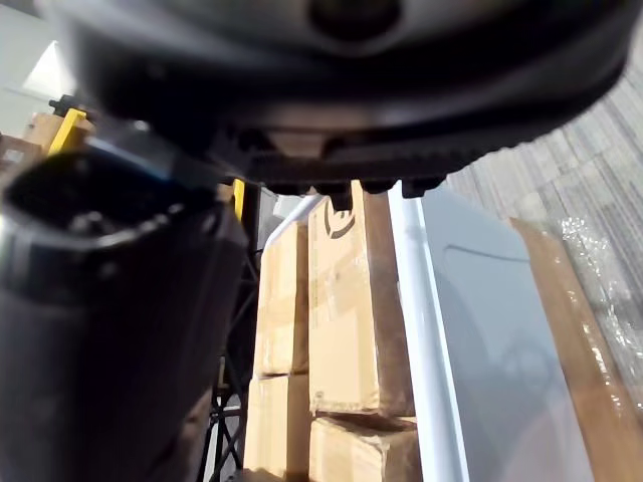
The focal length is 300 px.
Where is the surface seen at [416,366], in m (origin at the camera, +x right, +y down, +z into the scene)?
(0.067, 0.091, 0.231)

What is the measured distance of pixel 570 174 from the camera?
666 millimetres

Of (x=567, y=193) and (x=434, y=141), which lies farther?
(x=567, y=193)

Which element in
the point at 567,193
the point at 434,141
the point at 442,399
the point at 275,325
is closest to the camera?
the point at 434,141

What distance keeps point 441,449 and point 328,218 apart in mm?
260

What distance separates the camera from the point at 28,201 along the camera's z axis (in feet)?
0.134

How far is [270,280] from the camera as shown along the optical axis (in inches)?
19.88

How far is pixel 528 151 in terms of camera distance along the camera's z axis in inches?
29.49

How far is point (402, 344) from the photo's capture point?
10.57 inches

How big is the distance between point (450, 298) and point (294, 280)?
0.232 m

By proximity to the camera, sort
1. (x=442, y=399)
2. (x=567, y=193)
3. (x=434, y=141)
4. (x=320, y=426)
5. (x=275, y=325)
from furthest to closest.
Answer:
(x=567, y=193) > (x=275, y=325) > (x=320, y=426) > (x=442, y=399) > (x=434, y=141)

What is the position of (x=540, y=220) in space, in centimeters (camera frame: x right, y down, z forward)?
(48.6, -5.9, 69.8)

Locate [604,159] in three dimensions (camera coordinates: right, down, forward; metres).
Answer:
(0.565, -0.179, 0.617)

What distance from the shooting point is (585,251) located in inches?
24.27

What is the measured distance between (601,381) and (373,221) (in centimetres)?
49.9

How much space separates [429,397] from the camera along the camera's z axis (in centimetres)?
22.2

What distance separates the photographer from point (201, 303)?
0.184ft

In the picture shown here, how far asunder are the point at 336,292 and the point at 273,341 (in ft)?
0.542

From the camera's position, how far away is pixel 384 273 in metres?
0.293

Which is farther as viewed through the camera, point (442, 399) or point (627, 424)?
point (627, 424)

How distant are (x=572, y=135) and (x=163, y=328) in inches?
34.87

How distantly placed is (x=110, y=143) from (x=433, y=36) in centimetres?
5.3

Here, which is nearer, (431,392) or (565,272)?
(431,392)
